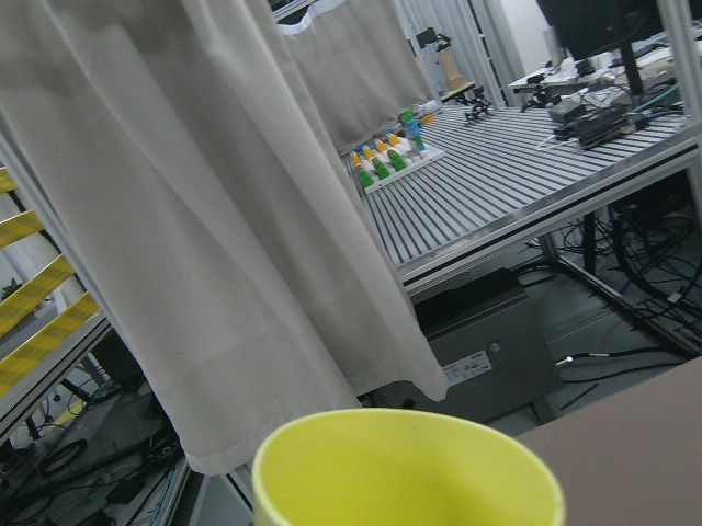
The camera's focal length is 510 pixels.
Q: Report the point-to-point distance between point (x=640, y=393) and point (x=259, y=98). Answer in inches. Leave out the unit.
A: 26.4
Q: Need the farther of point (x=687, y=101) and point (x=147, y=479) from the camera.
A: point (x=147, y=479)
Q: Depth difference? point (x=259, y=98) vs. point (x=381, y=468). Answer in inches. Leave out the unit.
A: 26.0
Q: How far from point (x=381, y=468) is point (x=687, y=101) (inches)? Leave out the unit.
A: 39.8
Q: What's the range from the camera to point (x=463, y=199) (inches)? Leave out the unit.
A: 46.7
